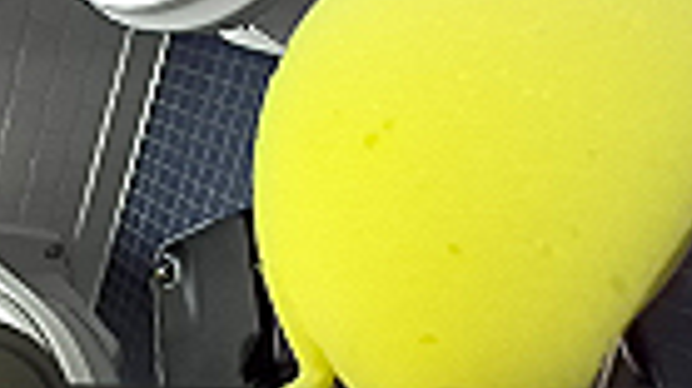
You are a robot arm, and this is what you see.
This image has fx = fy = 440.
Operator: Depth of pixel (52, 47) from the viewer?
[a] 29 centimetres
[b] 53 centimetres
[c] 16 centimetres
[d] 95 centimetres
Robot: [d]
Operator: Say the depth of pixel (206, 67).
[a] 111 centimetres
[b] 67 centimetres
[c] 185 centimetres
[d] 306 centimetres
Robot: [a]
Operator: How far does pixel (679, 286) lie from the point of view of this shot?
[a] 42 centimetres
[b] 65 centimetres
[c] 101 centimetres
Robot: [b]
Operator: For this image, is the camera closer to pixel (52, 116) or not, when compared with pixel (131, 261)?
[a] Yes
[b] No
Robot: [a]
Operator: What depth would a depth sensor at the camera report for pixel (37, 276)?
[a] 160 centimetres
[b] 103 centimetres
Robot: [b]
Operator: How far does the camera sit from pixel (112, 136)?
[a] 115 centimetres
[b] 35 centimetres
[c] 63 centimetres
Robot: [a]
